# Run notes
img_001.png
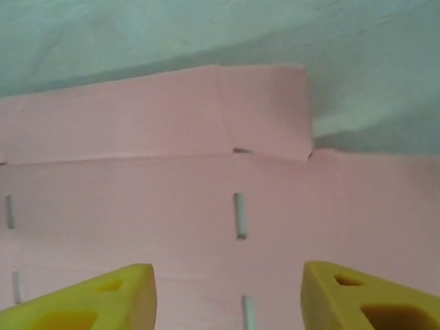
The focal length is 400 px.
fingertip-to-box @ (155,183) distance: 0.107 m.
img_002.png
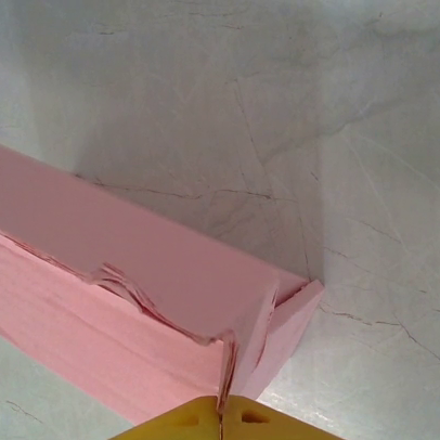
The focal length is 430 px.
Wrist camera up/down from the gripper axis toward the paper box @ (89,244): Up.
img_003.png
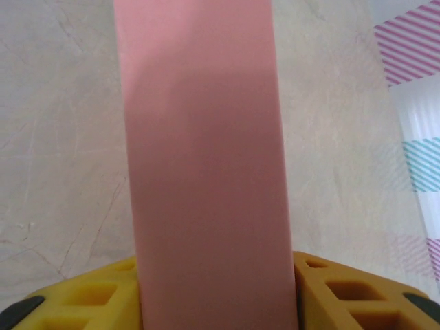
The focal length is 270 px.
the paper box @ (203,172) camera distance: 0.069 m.
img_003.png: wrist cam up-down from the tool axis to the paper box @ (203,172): 0.041 m up.
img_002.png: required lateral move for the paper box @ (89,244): Left.
